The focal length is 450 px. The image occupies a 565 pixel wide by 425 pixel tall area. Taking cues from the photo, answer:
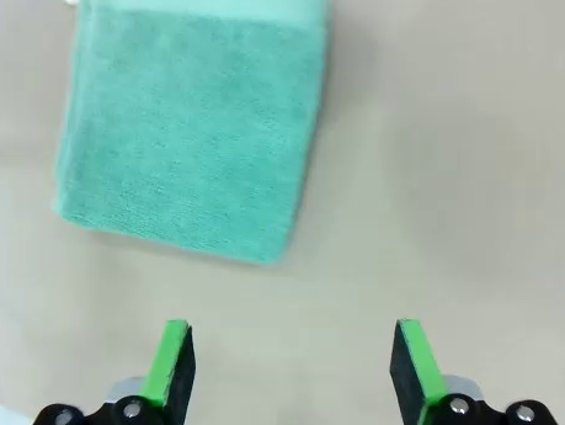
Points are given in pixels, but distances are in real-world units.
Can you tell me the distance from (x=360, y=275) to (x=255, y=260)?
0.239 ft

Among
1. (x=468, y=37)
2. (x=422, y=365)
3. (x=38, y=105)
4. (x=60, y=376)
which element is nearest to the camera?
(x=422, y=365)

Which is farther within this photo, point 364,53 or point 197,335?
point 197,335

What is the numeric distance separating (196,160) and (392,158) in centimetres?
12.4

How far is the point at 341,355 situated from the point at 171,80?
0.750 ft

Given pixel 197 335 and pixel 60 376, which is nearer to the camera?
pixel 197 335

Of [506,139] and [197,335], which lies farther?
[197,335]

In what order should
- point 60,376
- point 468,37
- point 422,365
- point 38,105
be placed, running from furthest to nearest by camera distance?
1. point 60,376
2. point 38,105
3. point 468,37
4. point 422,365

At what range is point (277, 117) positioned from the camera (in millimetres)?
268

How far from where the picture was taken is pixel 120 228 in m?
0.289

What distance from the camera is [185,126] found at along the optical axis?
10.86 inches

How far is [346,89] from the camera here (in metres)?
0.271

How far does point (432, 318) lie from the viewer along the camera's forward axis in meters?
0.302

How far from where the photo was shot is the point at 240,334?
0.335 m

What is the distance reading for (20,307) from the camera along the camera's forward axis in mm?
376

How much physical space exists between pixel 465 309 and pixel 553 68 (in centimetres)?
17.6

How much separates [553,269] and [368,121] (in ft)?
0.553

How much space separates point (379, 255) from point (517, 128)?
0.125 m

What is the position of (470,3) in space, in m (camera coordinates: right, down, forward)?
(0.117, -0.130, 0.241)

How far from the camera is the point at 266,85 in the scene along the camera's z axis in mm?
261

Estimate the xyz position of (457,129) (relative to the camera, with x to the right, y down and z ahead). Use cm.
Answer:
(11.0, -5.2, 26.5)

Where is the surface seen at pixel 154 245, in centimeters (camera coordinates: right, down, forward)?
(-9.6, 2.5, 32.6)

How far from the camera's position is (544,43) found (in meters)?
0.238
